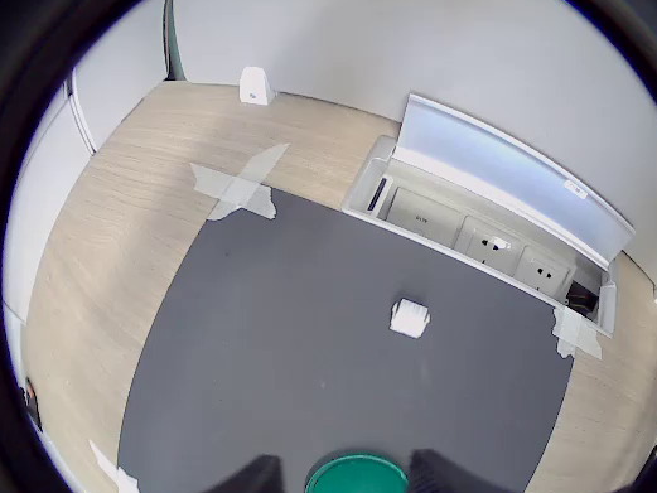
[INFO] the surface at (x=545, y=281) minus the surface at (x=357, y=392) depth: 13.4 cm
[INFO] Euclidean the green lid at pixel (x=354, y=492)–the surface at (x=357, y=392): 9.0 cm
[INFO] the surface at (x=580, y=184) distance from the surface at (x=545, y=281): 17.3 cm
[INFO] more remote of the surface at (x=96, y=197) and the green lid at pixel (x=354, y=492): the surface at (x=96, y=197)
